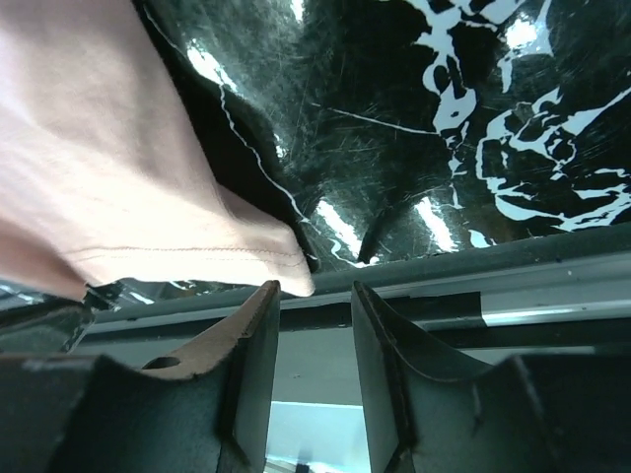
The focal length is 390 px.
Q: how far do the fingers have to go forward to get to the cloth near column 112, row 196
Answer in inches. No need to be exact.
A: Estimated 1 in.
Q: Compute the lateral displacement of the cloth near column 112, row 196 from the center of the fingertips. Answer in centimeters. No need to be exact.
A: Something like 8 cm to the left.
